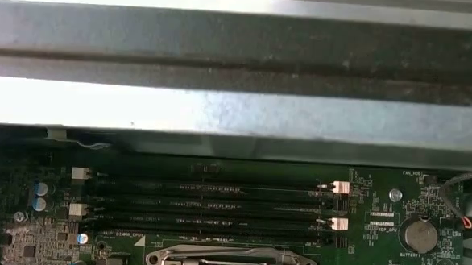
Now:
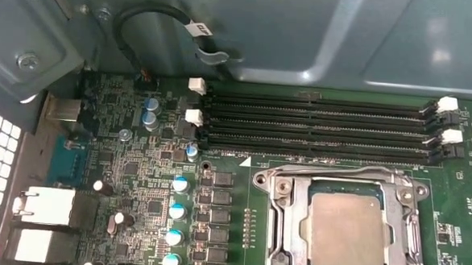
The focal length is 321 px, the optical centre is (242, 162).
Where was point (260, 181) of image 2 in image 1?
[153, 262]
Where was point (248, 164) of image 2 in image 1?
[142, 244]
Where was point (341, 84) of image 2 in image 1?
[238, 157]
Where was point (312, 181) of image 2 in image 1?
[201, 264]
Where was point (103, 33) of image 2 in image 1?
out of view
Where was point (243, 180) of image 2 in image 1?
[137, 260]
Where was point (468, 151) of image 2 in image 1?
[364, 224]
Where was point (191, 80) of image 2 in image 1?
[74, 169]
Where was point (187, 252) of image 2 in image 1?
out of view
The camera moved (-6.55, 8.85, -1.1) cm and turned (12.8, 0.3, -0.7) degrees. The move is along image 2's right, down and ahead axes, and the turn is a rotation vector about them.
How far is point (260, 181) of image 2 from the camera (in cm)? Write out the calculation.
Match in image 1: (153, 262)
Lens distortion: small
Without the rotation = (153, 262) rotated by (-12.8, -0.3, 0.7) degrees = (140, 347)
Parallax in y = 347 - 181 = 166 px
Pixels from centre = 347 - 162 = 185 px
Depth = (focal length * move down - pixels from centre * move ahead) / parallax = (321 * 8.85 - 185 * (-1.1)) / 166 = (2840.85 - (-203.5)) / 166 = 3044.35 / 166 = 18.3 cm
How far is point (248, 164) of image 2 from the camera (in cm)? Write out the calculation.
Match in image 1: (142, 244)
Lens distortion: small
Without the rotation = (142, 244) rotated by (-12.8, -0.3, 0.7) degrees = (130, 325)
Parallax in y = 325 - 164 = 161 px
Pixels from centre = 325 - 162 = 163 px
Depth = (focal length * move down - pixels from centre * move ahead) / parallax = (321 * 8.85 - 163 * (-1.1)) / 161 = (2840.85 - (-179.3)) / 161 = 3020.15 / 161 = 18.8 cm
